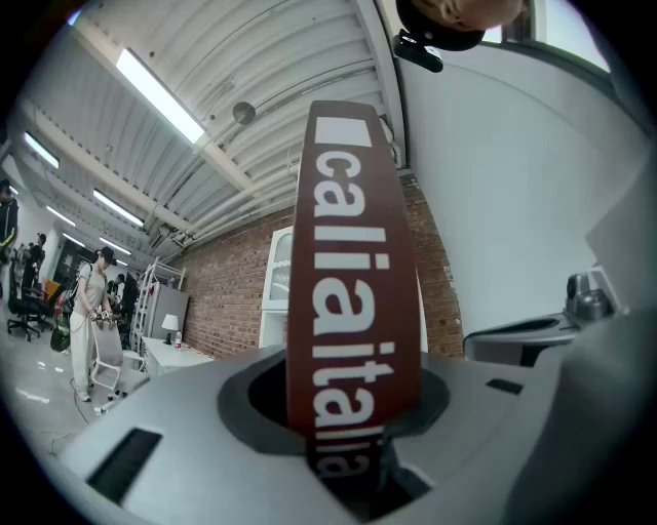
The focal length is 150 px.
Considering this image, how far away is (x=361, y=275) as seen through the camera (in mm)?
62

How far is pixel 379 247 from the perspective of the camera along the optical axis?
6.4 cm

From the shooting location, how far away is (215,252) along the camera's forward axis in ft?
7.087

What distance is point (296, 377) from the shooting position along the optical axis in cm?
5.0

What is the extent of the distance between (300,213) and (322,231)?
0.043 feet

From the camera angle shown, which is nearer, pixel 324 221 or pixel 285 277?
pixel 324 221

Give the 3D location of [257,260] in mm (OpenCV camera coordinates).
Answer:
(-815, -15, 1676)

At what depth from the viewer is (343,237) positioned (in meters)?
0.065

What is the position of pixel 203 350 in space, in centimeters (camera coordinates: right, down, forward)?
(-161.0, 113.9, 151.6)

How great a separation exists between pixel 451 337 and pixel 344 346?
114.1 cm

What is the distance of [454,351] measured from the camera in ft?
2.402

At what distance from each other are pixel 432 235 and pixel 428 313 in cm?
58.2

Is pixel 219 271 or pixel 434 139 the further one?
pixel 219 271

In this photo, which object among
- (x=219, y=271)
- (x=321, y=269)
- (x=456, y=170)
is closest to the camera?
(x=321, y=269)

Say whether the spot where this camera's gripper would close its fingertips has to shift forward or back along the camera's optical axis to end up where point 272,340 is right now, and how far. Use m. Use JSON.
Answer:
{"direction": "forward", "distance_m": 0.877}

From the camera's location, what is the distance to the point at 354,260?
63mm

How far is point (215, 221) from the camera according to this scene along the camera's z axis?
1974 mm

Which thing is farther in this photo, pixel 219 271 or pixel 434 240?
pixel 219 271

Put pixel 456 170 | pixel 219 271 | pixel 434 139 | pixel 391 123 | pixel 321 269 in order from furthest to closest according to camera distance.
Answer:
pixel 219 271, pixel 391 123, pixel 434 139, pixel 456 170, pixel 321 269

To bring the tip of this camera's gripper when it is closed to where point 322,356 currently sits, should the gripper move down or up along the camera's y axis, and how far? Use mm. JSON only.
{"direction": "up", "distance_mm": 18}

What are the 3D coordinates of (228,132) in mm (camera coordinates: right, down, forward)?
(-1061, -1378, 1179)

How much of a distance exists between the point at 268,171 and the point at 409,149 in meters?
1.595

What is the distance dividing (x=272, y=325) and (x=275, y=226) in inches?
46.75

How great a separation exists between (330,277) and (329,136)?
0.273ft

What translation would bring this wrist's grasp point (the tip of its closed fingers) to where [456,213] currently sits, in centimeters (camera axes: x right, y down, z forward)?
(74.6, -34.1, 63.1)

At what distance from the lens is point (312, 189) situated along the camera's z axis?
7.0cm

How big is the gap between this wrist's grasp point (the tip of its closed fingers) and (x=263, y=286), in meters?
1.556
